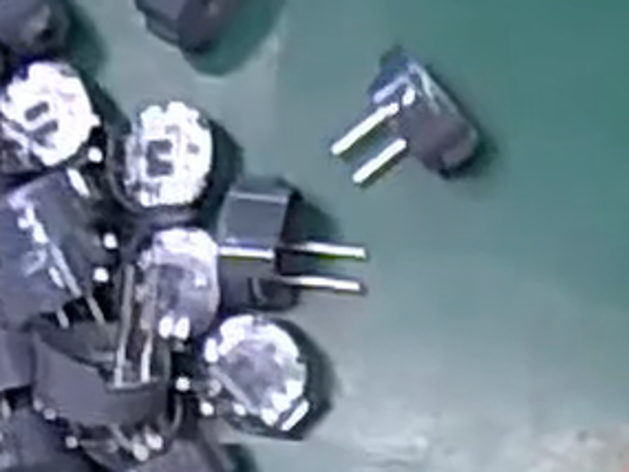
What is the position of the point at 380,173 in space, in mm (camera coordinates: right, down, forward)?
(16, -15, 376)

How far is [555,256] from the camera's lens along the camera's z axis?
0.368 m

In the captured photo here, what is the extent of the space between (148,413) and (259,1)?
0.103 meters

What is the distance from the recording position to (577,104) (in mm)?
371

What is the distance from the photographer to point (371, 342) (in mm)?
371

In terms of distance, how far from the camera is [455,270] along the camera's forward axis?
36.9 cm

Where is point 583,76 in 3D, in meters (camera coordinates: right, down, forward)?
(0.063, -0.037, 0.371)

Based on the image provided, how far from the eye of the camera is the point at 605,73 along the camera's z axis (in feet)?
1.217

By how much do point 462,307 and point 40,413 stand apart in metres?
0.096

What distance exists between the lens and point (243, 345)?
0.370 metres

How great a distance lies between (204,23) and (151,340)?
75mm

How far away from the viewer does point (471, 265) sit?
36.8cm

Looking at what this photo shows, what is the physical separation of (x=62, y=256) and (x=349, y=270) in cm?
6.4

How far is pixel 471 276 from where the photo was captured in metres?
0.368

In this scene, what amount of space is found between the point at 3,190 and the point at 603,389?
0.470ft

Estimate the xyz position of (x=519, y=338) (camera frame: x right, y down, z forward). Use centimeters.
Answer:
(4.7, 2.3, 36.5)

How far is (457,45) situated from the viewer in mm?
376

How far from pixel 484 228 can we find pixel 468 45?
4.4 cm
